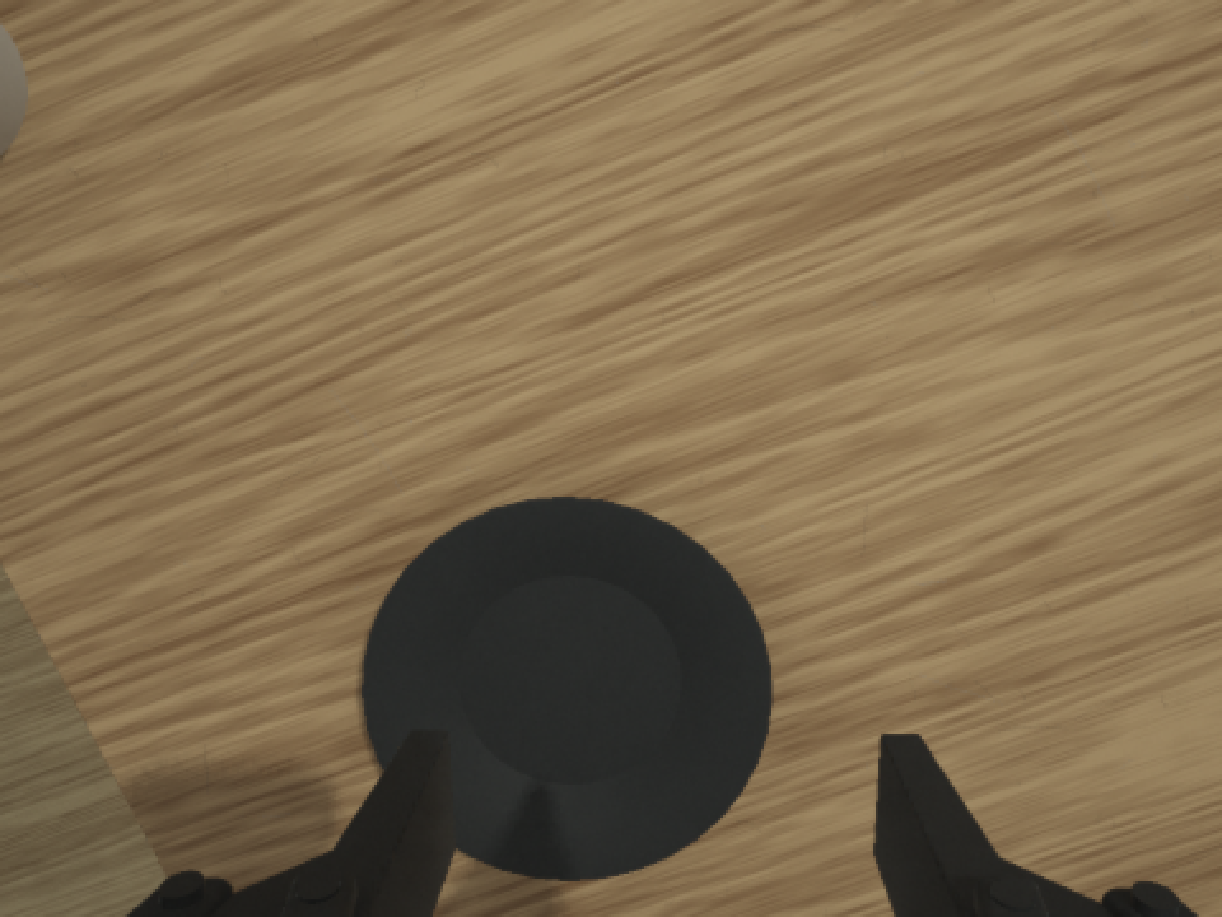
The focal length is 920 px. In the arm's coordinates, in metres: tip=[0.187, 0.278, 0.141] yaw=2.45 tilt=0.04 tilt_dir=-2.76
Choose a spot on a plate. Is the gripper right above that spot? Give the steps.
Plate: at (574, 683)
Going straight down, the gripper lands at: (653, 489)
Offset right in the picture ≈ -0.031 m
Offset up in the picture ≈ -0.076 m
Picture right, in the arm's axes = (cos(yaw), sin(yaw)) = (cos(2.45), sin(2.45)) = (-0.770, 0.638)
Picture up, in the arm's axes = (-sin(yaw), cos(yaw)) = (-0.638, -0.770)
Move = offset right · picture right + offset up · picture up = -0.031 · (-0.770, 0.638) + (-0.076) · (-0.638, -0.770) = (0.072, 0.039) m
New position = tip + move = (0.187, 0.278) + (0.072, 0.039) = (0.259, 0.317) m
Distance to move = √(0.072² + 0.039²) = 0.082 m
Lined up (within 0.02 m)? 0.082 ≥ 0.02, so no
